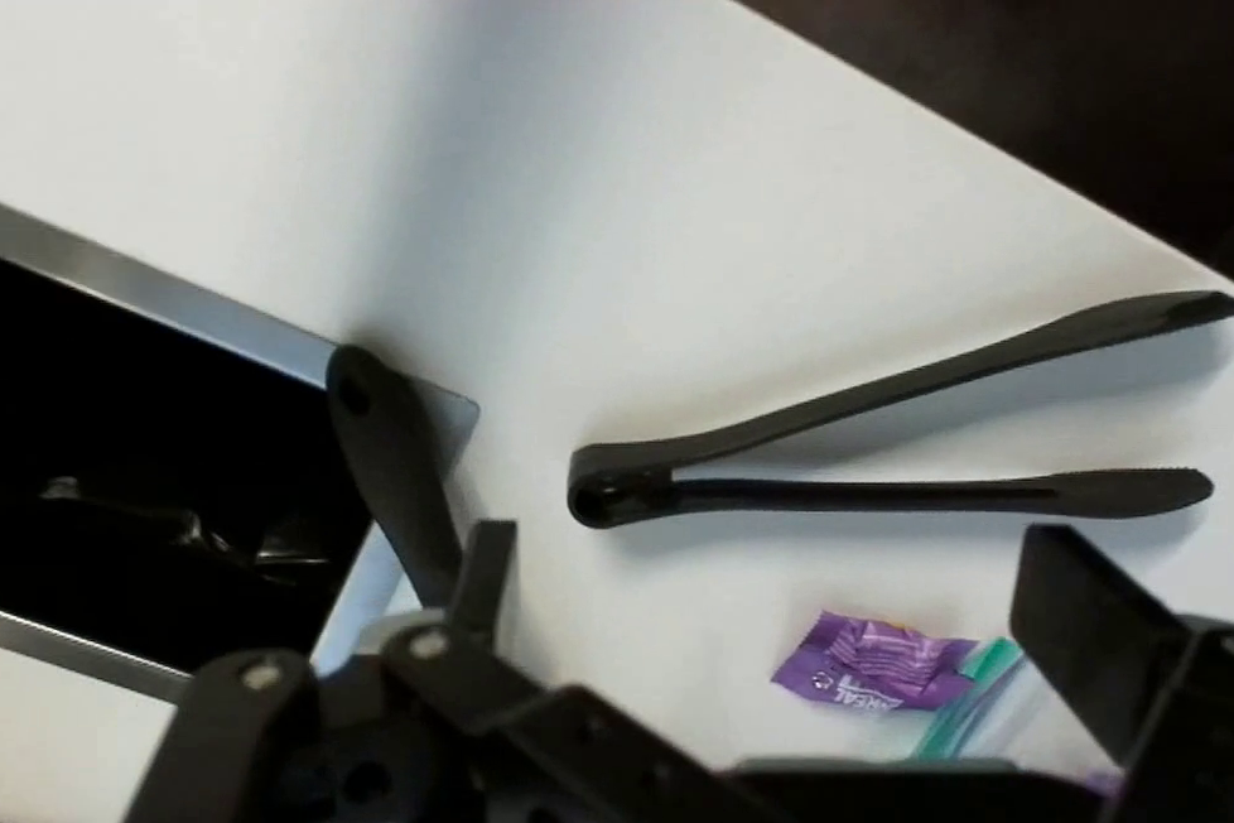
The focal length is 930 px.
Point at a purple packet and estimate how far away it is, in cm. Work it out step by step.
Pixel: (864, 664)
Edges: (866, 710), (883, 622)
Apparent span = sqrt((883 - 866)^2 + (710 - 622)^2) = 90 px
Real span ≈ 3.7 cm
Distance from the camera = focal length * real span / apparent span = 930 * 3.7 / 90 = 38.2 cm
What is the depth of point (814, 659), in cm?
37.1
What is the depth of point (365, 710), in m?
0.11
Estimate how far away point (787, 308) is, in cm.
31.3
